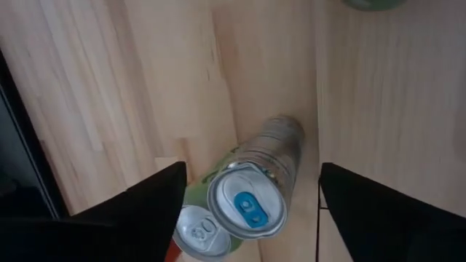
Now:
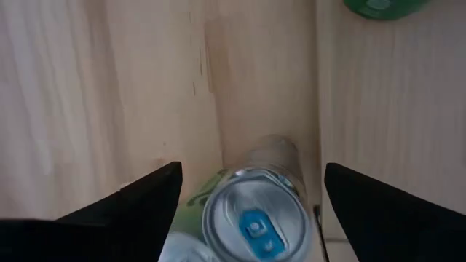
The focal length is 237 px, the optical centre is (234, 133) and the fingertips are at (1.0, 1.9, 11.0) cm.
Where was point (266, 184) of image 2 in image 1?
[253, 173]
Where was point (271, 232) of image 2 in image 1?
[257, 208]
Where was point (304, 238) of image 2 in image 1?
[283, 215]
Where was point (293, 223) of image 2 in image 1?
[274, 202]
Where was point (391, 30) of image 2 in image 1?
[386, 19]
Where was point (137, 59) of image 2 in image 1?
[156, 51]
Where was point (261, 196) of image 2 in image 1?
[249, 182]
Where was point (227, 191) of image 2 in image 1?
[223, 178]
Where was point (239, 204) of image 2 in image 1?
[234, 187]
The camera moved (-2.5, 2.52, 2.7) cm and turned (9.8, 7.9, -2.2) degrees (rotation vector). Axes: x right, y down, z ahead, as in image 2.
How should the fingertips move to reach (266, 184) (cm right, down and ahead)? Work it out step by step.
In image 1: (253, 173)
Lens distortion: small
Corrected for the turn = (253, 173) rotated by (-9.8, -7.9, 2.2) degrees = (218, 216)
Parallax in x = 218 - 266 = -48 px
Pixels from centre = 218 - 234 = -16 px
Depth = (focal length * move right - pixels from centre * move ahead) / parallax = (237 * (-2.5) - (-16) * 2.7) / (-48) = (-592.5 - (-43.2)) / (-48) = -549.3 / (-48) = 11.4 cm
Right of the camera = (x - centre x) * depth / focal length = (266 - 234) * 11.4 / 237 = 1.5 cm
Down from the camera = (y - centre y) * depth / focal length = (184 - 133) * 11.4 / 237 = 2.5 cm
From the fingertips = (right, down, depth) - fingertips = (1.5, 2.5, 11.4) - (1.0, 1.9, 11.0) = (0.5, 0.6, 0.4) cm
If I closed now, would that point be between the fingertips? yes
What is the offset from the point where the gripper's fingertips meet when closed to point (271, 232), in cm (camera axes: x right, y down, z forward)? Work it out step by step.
In image 1: (257, 208)
Lens distortion: small
Corrected for the turn = (257, 208) rotated by (-9.8, -7.9, 2.2) degrees = (221, 256)
Parallax in x = 221 - 271 = -50 px
Pixels from centre = 221 - 234 = -13 px
Depth = (focal length * move right - pixels from centre * move ahead) / parallax = (237 * (-2.5) - (-13) * 2.7) / (-50) = (-592.5 - (-35.1)) / (-50) = -557.4 / (-50) = 11.1 cm
Right of the camera = (x - centre x) * depth / focal length = (271 - 234) * 11.1 / 237 = 1.7 cm
Down from the camera = (y - centre y) * depth / focal length = (232 - 133) * 11.1 / 237 = 4.6 cm
From the fingertips = (right, down, depth) - fingertips = (1.7, 4.6, 11.1) - (1.0, 1.9, 11.0) = (0.7, 2.7, 0.1) cm
If I closed now, would that point be between the fingertips? no
